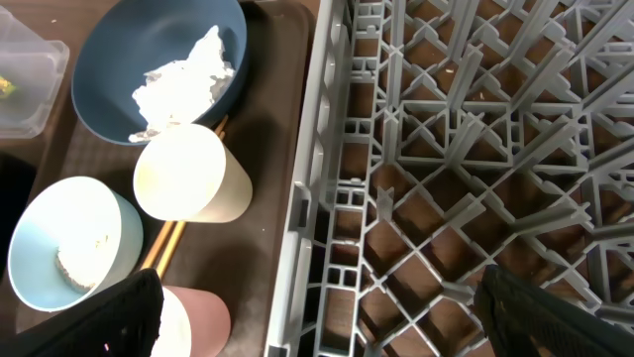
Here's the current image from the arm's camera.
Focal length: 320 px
Q1. Work out how far the gripper fingertips are from the cups located at column 188, row 183.
[A] 6.9 inches
[B] 2.4 inches
[C] 1.4 inches
[D] 4.0 inches
A1. A

Q2. Please estimate how far the bowl located at column 59, row 247 lies ahead of the gripper tips along its pointing axis.
[A] 7.5 inches
[B] 5.0 inches
A2. A

Q3. how much to nudge the hand left or right for the bowl located at column 59, row 247
[A] 10.2 inches to the right
[B] 10.2 inches to the left
A3. B

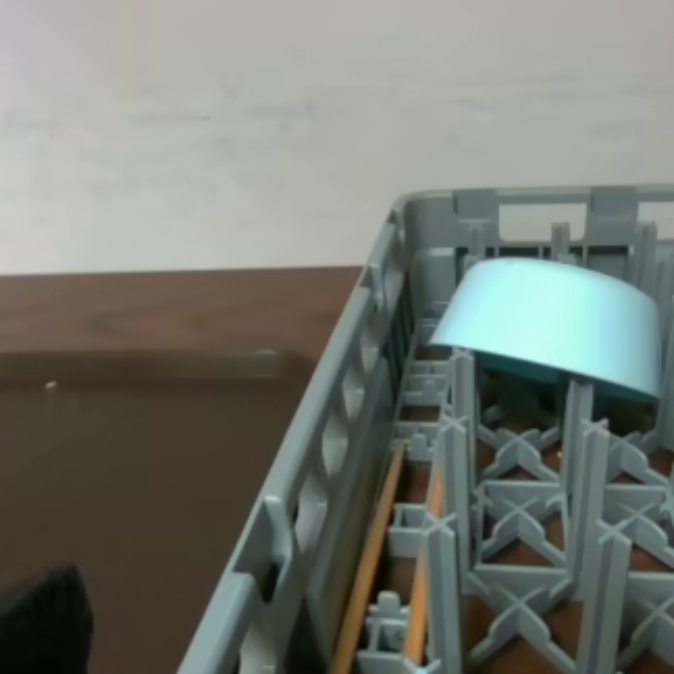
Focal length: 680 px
Q4. Work out how far the gripper fingertips are from the bowl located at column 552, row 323.
[A] 8.4 inches
[B] 14.6 inches
[C] 4.9 inches
A4. A

